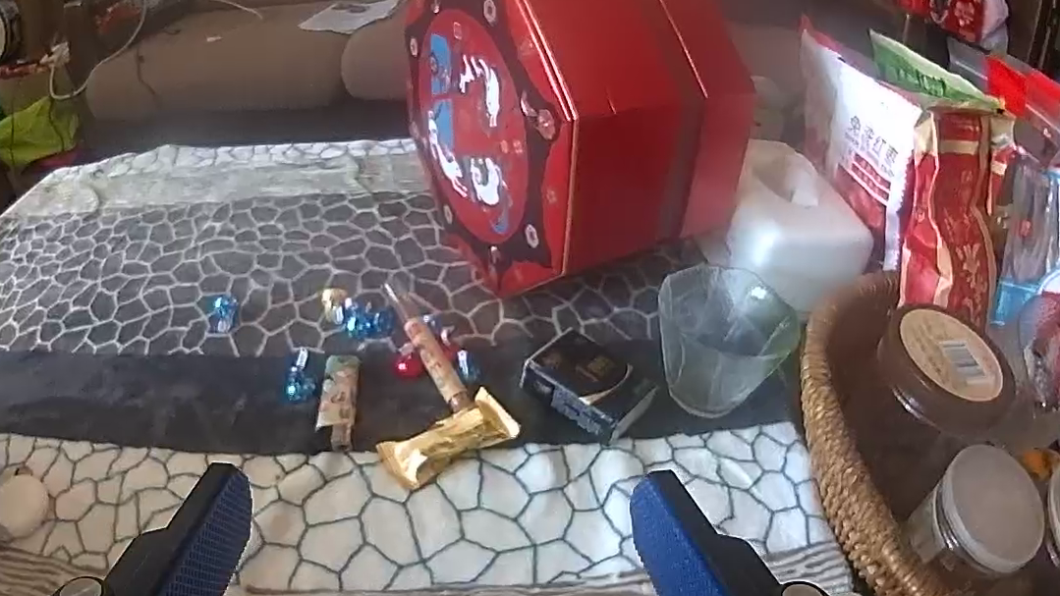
length estimate for the small dark packet: 0.08 m
the long patterned stick distance from lens: 0.40 m
sensor-to-red octagonal tin distance: 0.32 m
lens-to-gold wrapped bar distance: 0.35 m
